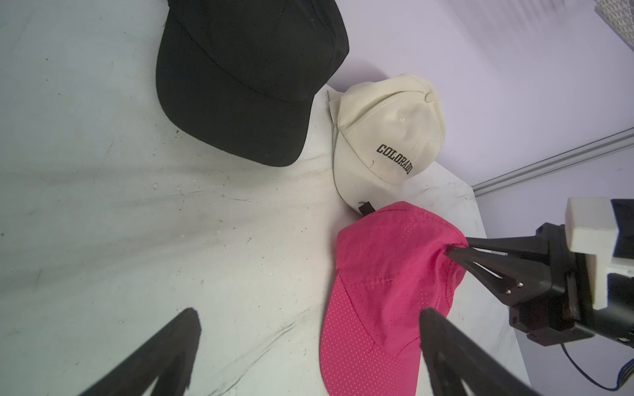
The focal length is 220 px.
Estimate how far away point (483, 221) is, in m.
0.742
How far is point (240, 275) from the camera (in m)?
0.225
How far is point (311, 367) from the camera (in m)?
0.234
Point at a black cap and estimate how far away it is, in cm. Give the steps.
Pixel: (249, 56)
Endpoints: (156, 83), (325, 83)
Size in the image = 325 - 156 = 169 px
True size ~ 18.6 cm
Distance = focal length * true size / size in the image = 220 * 18.6 / 169 = 24.2 cm
